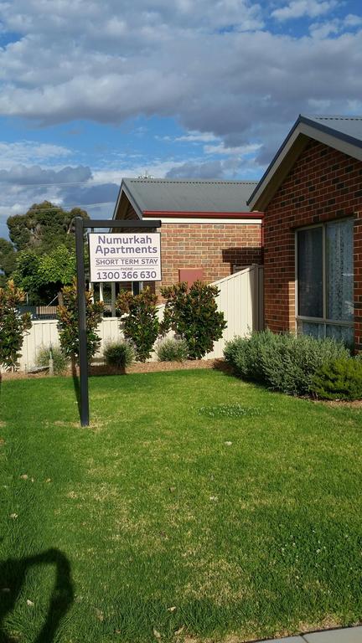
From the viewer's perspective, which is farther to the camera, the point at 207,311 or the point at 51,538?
the point at 207,311

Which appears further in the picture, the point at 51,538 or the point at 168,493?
the point at 168,493

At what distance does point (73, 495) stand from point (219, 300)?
836 centimetres

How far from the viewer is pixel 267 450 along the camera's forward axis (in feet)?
19.3

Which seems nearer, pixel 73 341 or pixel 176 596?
pixel 176 596

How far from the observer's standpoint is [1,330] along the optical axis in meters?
11.3

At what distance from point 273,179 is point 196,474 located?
741 centimetres

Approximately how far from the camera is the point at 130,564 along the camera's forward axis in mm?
3652

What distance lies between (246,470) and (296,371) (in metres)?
3.42

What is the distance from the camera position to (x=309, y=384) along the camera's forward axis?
828cm

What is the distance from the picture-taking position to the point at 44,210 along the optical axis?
203 ft

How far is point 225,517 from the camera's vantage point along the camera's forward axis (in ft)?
14.1

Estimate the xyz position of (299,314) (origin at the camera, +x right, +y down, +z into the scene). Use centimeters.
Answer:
(225, -14, 1109)

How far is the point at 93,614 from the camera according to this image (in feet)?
10.3

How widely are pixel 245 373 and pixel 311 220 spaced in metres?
2.91

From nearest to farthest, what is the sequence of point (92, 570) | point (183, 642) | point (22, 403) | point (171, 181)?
point (183, 642)
point (92, 570)
point (22, 403)
point (171, 181)

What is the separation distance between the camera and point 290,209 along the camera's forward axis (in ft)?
36.0

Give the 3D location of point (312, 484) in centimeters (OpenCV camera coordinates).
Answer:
(111, 137, 491)

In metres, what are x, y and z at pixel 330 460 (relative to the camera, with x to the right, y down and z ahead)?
(1.41, 1.31, 5.52)

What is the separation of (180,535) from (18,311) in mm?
8325

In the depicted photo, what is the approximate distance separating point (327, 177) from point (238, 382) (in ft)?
12.1

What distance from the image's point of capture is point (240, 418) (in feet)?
23.7

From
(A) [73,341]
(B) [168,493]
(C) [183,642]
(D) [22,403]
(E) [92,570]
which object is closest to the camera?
(C) [183,642]
